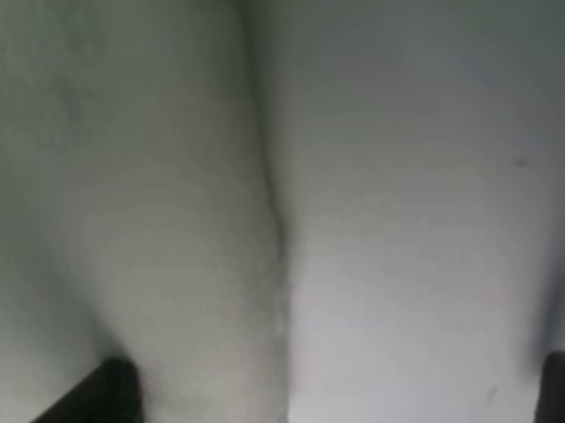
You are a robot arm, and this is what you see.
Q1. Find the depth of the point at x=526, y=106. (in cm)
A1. Looks like 10.3 cm.

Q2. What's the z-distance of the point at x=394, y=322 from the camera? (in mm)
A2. Approximately 122 mm.

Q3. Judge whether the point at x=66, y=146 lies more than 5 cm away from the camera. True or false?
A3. true

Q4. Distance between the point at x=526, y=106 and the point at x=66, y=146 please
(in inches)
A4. Estimated: 2.8 in.

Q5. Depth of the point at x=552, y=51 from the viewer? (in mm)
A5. 100 mm or so.

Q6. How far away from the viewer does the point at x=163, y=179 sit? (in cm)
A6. The camera is 10.5 cm from the point at x=163, y=179.

